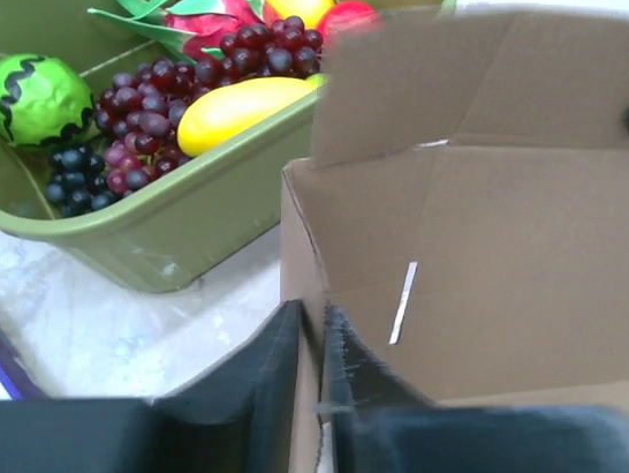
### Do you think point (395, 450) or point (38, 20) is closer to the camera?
point (395, 450)

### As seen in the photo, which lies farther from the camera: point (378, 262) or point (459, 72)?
point (378, 262)

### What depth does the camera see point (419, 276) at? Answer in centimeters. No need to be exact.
about 21 cm

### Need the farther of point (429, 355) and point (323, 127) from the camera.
point (429, 355)

